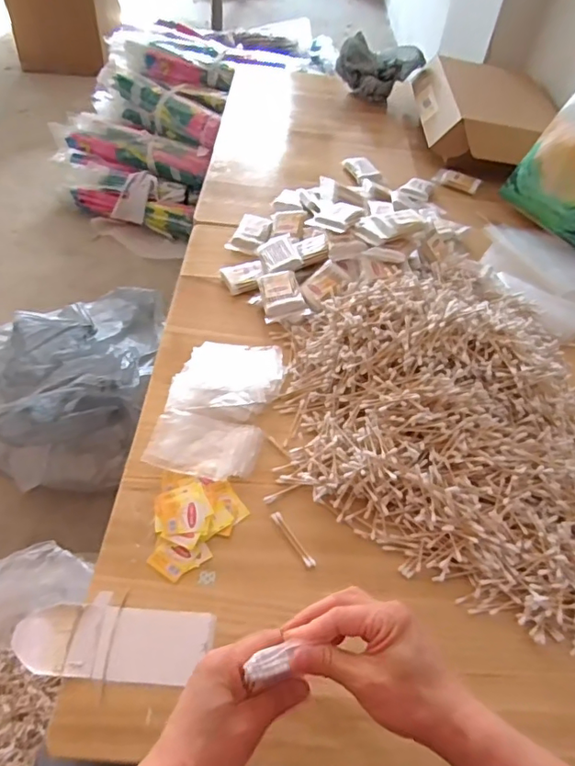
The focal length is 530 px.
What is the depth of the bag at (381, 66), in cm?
124.5
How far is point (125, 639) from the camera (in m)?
0.49
